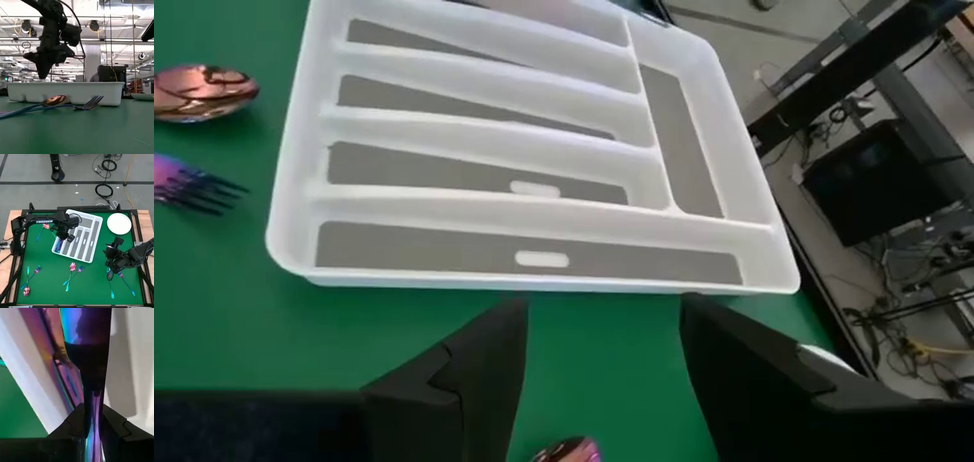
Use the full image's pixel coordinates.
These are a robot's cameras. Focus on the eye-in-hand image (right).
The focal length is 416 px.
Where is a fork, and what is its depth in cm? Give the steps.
Pixel: (191, 180)
Opposite edges: (188, 209), (200, 171)
Size in pixels = sqrt((200 - 188)^2 + (209 - 171)^2) = 40 px
Real size: about 2.2 cm
Depth = focal length * real size / size in pixels = 416 * 2.2 / 40 = 22.9 cm
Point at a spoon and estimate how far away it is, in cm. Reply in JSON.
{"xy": [200, 89], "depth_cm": 23.0}
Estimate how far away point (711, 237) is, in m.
0.372
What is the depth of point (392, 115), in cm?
27.7
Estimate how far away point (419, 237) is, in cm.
26.8
